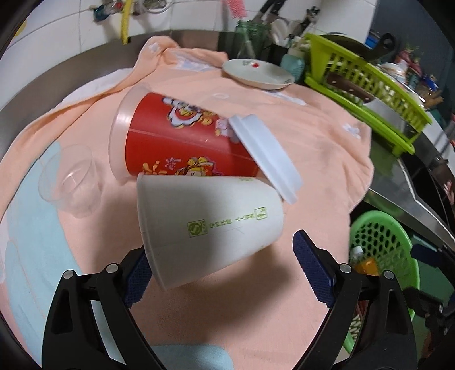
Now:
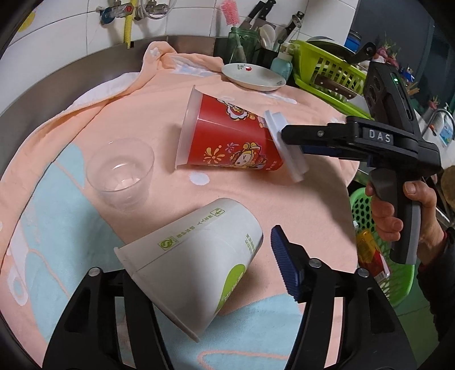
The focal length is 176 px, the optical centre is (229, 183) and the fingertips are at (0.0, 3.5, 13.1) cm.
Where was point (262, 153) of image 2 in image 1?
[218, 171]
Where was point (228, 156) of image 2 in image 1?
[172, 173]
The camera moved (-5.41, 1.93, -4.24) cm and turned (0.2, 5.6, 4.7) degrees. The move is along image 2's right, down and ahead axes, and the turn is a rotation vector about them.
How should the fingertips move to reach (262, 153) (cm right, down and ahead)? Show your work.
Same point in image 1: (218, 171)
Lens distortion: small
Without the rotation = (218, 171) rotated by (-0.2, -5.6, -4.7) degrees = (200, 173)
Shift in x = 200 - 262 = -62 px
Pixels from centre = 200 - 229 = -29 px
Depth = (focal length * move right - pixels from centre * move ahead) / shift = (176 * (-5.41) - (-29) * (-4.24)) / (-62) = (-952.16 - 122.96) / (-62) = -1075.12 / (-62) = 17.3 cm
Right of the camera = (x - centre x) * depth / focal length = (262 - 229) * 17.3 / 176 = 3.2 cm
Down from the camera = (y - centre y) * depth / focal length = (153 - 183) * 17.3 / 176 = -2.9 cm
Offset = (right, down, depth) - fingertips = (3.2, -2.9, 17.3) - (0.0, 3.5, 13.1) = (3.2, -6.4, 4.2) cm
Would the fingertips close on that exact spot? no
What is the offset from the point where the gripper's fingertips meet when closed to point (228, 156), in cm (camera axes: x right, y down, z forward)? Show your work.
Same point in image 1: (172, 173)
Lens distortion: small
Without the rotation = (172, 173) rotated by (-0.2, -5.6, -4.7) degrees = (152, 179)
Shift in x = 152 - 228 = -76 px
Pixels from centre = 152 - 229 = -77 px
Depth = (focal length * move right - pixels from centre * move ahead) / shift = (176 * (-5.41) - (-77) * (-4.24)) / (-76) = (-952.16 - 326.48) / (-76) = -1278.64 / (-76) = 16.8 cm
Right of the camera = (x - centre x) * depth / focal length = (228 - 229) * 16.8 / 176 = -0.1 cm
Down from the camera = (y - centre y) * depth / focal length = (156 - 183) * 16.8 / 176 = -2.6 cm
Offset = (right, down, depth) - fingertips = (-0.1, -2.6, 16.8) - (0.0, 3.5, 13.1) = (-0.1, -6.1, 3.7) cm
Would the fingertips close on that exact spot? no
